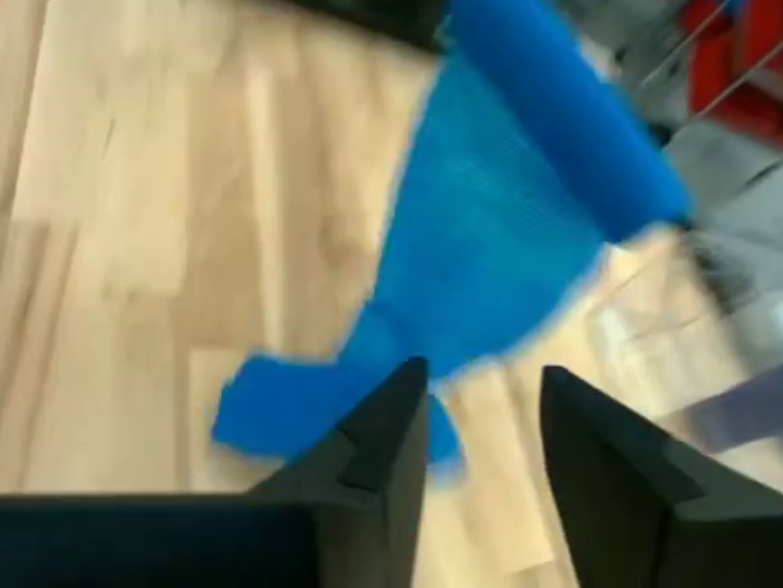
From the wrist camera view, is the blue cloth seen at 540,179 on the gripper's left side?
no
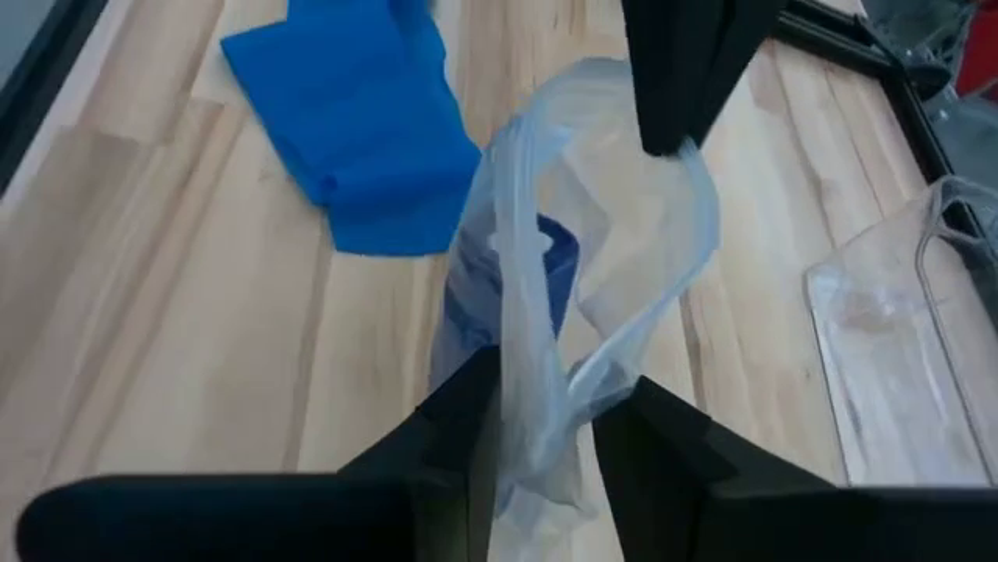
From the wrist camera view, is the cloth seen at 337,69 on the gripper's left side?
yes
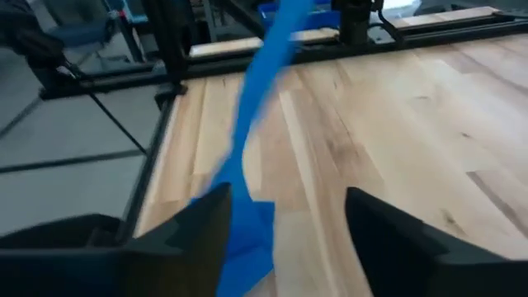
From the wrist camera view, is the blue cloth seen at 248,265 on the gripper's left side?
yes
